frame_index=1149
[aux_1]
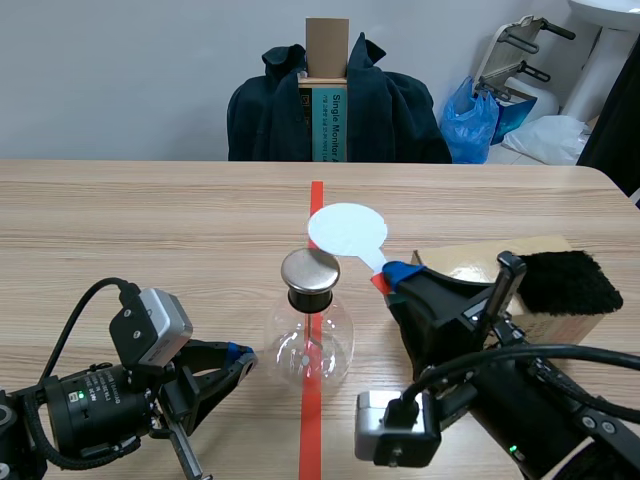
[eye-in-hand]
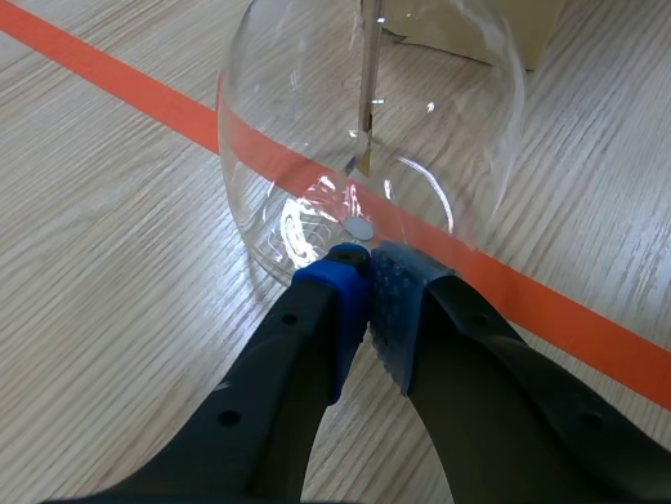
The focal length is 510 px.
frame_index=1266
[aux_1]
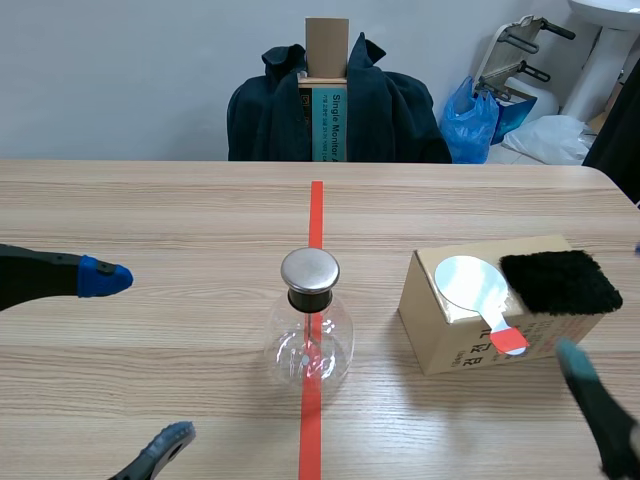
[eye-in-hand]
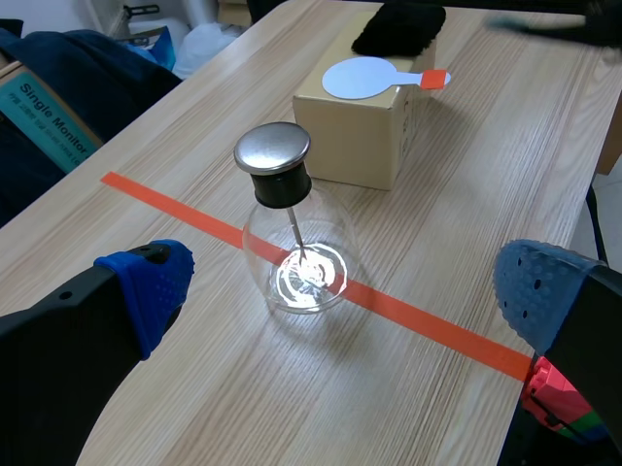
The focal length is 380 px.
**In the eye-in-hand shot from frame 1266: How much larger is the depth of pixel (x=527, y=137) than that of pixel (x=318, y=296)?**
Relative to pixel (x=318, y=296), pixel (x=527, y=137) is further back by 99 mm.

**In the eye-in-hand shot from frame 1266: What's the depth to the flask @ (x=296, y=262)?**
From the lens, the flask @ (x=296, y=262) is about 289 mm away.

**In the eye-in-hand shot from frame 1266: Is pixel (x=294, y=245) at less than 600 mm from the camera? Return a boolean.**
True

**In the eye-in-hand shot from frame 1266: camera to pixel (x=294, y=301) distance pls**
Pixel (x=294, y=301) lies at roughly 312 mm from the camera.

